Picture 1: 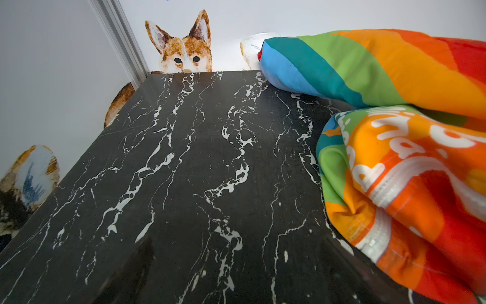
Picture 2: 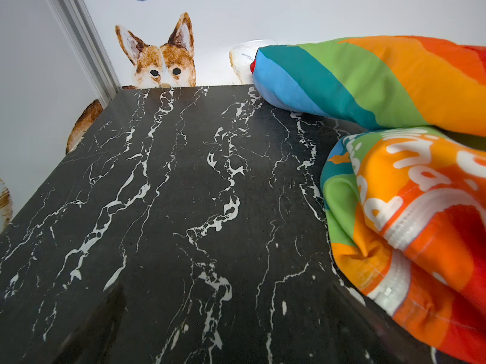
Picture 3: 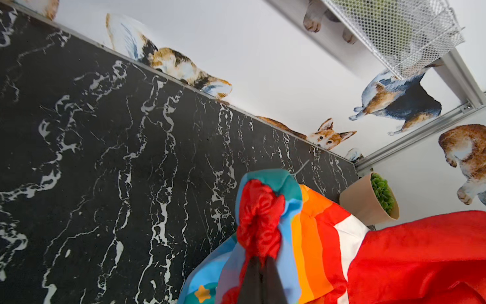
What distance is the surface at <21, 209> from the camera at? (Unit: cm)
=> Roughly 29.2 cm
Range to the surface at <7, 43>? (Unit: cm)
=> Roughly 36.3 cm
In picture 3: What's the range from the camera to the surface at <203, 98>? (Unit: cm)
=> Roughly 54.6 cm
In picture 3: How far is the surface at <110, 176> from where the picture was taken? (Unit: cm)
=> Roughly 36.0 cm
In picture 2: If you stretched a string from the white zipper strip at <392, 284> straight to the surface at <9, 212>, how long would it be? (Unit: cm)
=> Roughly 42.2 cm
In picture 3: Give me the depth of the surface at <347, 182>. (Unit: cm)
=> Roughly 76.0 cm
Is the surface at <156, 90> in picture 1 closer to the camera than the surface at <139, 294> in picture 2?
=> No
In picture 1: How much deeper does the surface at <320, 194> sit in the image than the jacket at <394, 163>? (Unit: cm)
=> Roughly 4.9 cm
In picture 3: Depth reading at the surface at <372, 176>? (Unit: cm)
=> Roughly 63.2 cm
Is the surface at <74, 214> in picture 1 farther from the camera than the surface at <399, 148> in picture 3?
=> No
